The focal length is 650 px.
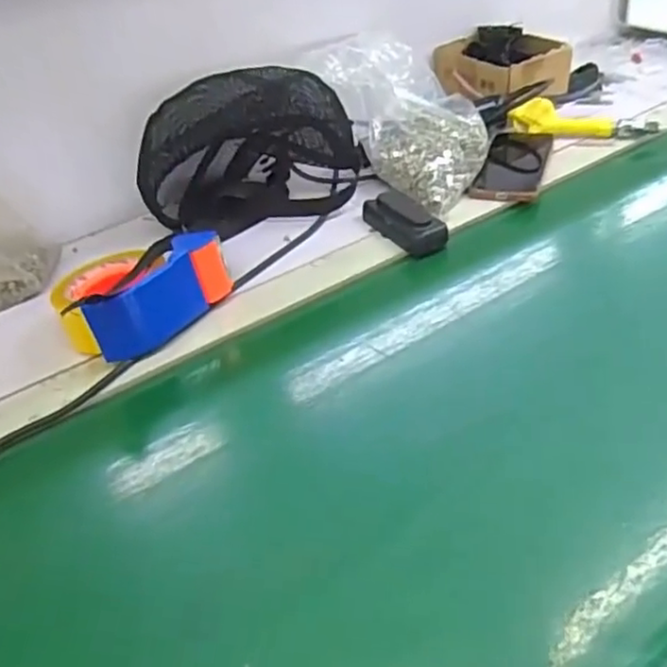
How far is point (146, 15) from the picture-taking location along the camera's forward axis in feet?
2.879

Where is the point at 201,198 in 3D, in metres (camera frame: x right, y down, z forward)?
(-0.154, -0.158, 0.767)

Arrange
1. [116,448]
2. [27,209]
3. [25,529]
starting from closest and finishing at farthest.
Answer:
[25,529], [116,448], [27,209]

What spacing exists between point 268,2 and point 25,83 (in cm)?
44.4

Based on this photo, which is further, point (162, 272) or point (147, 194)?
point (147, 194)

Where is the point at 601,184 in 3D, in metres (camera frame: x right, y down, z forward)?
(0.351, -0.195, 0.858)

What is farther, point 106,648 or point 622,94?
point 622,94

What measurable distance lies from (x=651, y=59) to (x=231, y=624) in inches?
41.25

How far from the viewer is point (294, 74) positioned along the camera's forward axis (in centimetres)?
70.1

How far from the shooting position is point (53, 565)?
0.531 metres

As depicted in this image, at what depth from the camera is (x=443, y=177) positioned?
0.734 m

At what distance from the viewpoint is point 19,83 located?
713mm

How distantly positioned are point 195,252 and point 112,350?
4.44 inches

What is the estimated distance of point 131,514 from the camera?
1.937 ft

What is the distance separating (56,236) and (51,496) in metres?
0.384

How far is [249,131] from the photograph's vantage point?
784mm

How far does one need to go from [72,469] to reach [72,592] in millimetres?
102

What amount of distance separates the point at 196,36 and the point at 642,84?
676mm

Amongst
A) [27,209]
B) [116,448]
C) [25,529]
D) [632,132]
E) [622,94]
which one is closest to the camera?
[25,529]

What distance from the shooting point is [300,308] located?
645mm

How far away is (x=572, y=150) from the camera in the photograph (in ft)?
2.720

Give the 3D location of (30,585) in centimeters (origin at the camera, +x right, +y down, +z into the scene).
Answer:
(-24.0, 19.9, 51.9)

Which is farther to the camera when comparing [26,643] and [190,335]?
[190,335]
